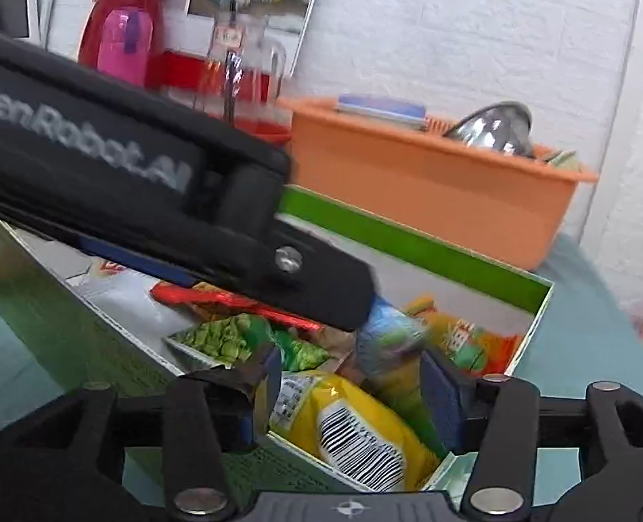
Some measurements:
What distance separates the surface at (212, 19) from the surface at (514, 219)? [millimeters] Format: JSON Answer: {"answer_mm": 518}
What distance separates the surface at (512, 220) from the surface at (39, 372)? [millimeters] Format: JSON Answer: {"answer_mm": 390}
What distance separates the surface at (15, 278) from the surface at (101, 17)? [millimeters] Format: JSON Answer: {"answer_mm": 533}
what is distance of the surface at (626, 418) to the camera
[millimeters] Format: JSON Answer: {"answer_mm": 77}
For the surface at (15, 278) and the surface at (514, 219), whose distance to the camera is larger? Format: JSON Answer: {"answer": "surface at (514, 219)"}
